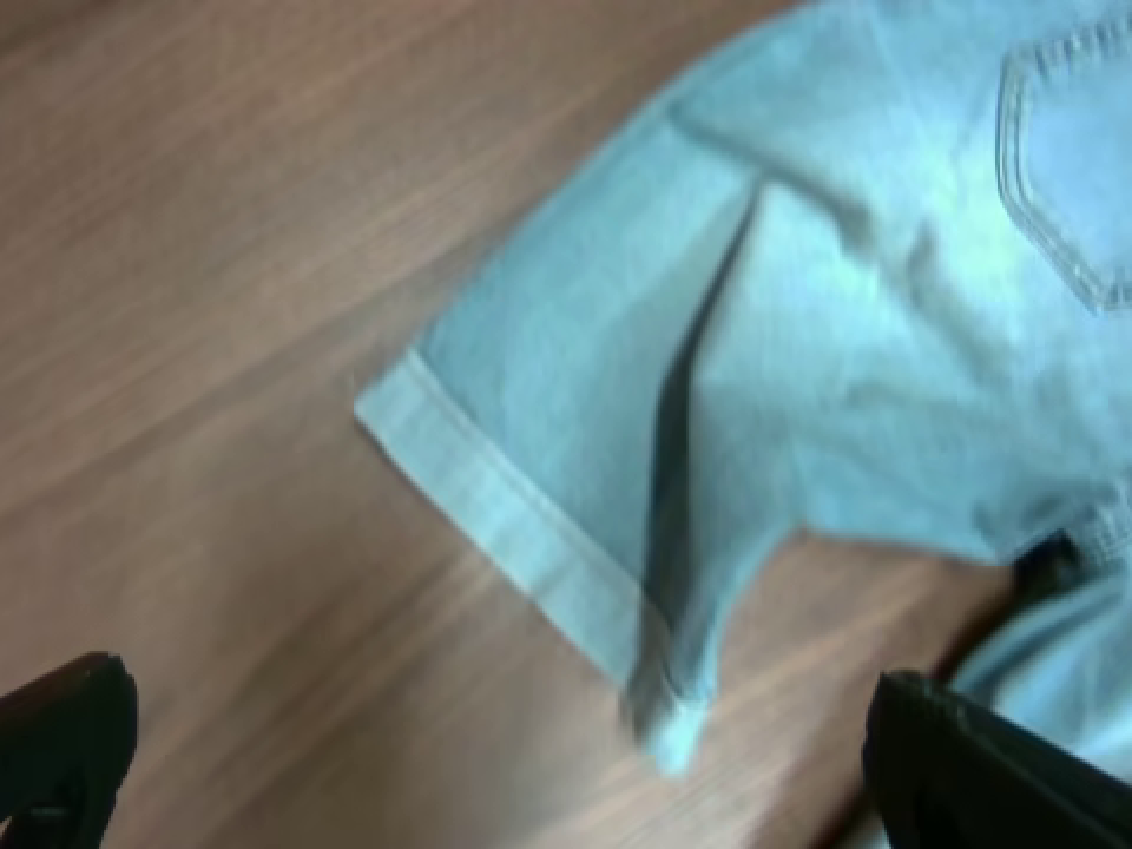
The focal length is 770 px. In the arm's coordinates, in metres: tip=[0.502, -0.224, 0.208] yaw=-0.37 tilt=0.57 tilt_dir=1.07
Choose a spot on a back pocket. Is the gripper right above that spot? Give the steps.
Back pocket: pixel (1130, 95)
Spot straight below the gripper: (460, 570)
Gap right in the image: about 0.299 m
Gap up in the image: about 0.215 m
Image right, in the arm's axes = (cos(yaw), sin(yaw)) = (cos(-0.37), sin(-0.37)) = (0.932, -0.362)
Image up, in the arm's axes = (-sin(yaw), cos(yaw)) = (0.362, 0.932)
Move = gap right * image right + gap up * image up = 0.299 * (0.932, -0.362) + 0.215 * (0.362, 0.932) = (0.356, 0.092) m
Target = tip + move = (0.502, -0.224) + (0.356, 0.092) = (0.858, -0.132) m
Length of the move = sqrt(0.356^2 + 0.092^2) = 0.368 m
Lined up (within 0.02 m)? 0.368 >= 0.02, so no
